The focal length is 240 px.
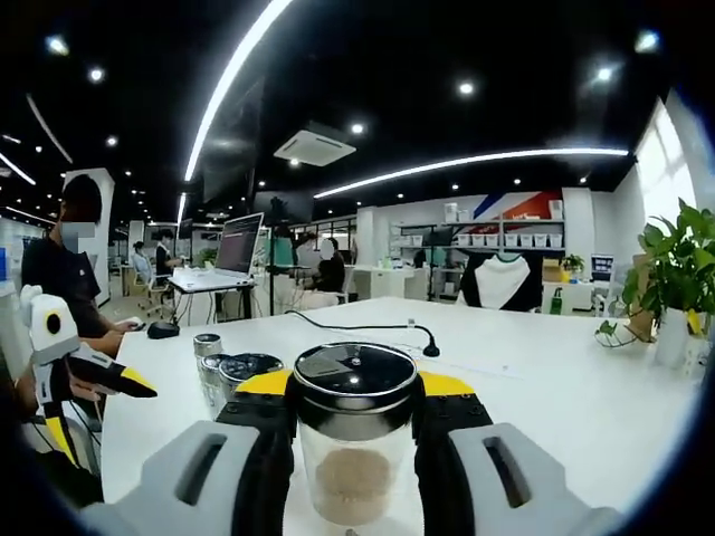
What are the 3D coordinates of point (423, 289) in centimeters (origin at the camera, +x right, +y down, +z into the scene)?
(127.3, 40.8, 421.9)

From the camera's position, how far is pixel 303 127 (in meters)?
2.62

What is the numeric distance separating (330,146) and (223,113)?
1.67m

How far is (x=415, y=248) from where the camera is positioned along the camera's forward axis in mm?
5723

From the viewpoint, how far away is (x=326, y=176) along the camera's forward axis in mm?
5022

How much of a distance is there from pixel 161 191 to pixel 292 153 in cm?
423.6

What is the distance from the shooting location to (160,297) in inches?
113.05

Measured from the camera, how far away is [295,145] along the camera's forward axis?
9.749 ft

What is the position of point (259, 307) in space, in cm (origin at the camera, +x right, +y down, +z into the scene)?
(-91.2, 38.3, 211.3)

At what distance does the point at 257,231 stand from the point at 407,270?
3.27 m

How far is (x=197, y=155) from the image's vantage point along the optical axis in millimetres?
2789

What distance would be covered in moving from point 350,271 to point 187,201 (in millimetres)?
5331

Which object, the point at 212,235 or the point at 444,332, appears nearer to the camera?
the point at 444,332

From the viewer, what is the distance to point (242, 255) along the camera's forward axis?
2.658 ft

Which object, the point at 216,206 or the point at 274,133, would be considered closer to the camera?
the point at 274,133

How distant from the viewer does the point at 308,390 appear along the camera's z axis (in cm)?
8.3

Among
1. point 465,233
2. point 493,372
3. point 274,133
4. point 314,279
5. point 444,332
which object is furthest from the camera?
point 465,233

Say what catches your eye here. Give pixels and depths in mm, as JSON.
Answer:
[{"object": "seasoning bottle", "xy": [353, 441], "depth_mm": 78}]
